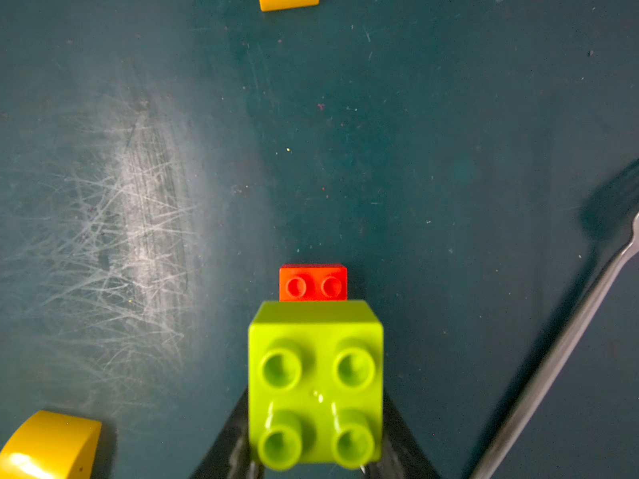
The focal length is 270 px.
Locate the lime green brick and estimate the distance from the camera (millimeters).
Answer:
(315, 383), 67 millimeters

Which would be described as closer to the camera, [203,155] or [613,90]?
[203,155]

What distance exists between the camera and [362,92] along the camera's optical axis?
147mm

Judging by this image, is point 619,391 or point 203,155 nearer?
point 203,155

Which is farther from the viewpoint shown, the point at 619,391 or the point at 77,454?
the point at 619,391

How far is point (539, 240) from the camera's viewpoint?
158 millimetres

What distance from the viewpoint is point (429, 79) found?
0.497 feet

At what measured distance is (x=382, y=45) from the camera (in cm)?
14.8

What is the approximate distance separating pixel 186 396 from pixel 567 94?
10.33 inches

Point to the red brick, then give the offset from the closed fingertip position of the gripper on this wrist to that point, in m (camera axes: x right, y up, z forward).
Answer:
(313, 282), offset (0.001, 0.031, 0.028)

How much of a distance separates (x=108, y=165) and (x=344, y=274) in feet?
0.43

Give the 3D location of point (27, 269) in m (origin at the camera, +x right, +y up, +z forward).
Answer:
(-0.149, -0.014, 0.129)

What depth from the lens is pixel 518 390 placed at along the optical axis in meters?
0.16

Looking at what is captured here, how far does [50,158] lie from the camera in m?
0.13

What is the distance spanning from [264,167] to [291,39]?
2.61 inches

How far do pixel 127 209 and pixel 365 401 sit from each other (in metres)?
0.14

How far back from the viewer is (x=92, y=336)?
13.3 centimetres

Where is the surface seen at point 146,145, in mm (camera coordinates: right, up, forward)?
(-91, 46, 136)

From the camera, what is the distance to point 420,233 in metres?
0.15
